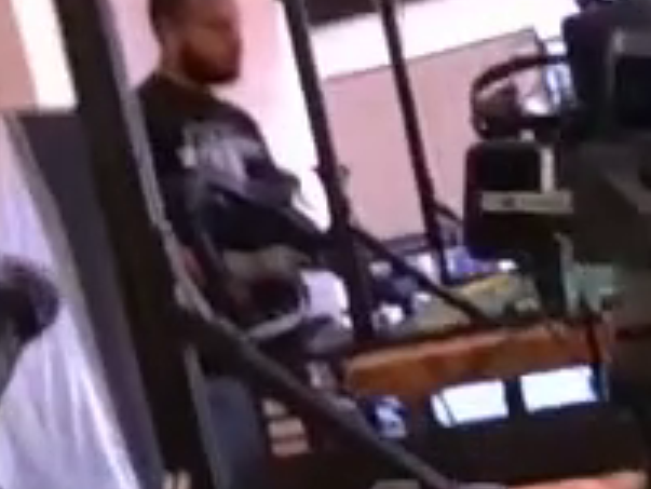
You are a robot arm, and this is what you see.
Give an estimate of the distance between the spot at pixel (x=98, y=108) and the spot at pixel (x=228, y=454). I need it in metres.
Just about 0.289 metres.

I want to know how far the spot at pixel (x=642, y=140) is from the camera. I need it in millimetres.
I'd say 536 millimetres.

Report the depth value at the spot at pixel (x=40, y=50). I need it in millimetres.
That's 3184 millimetres.

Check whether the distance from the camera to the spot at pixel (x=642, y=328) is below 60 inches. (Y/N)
Y.

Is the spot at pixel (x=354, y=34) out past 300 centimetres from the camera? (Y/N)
Y.

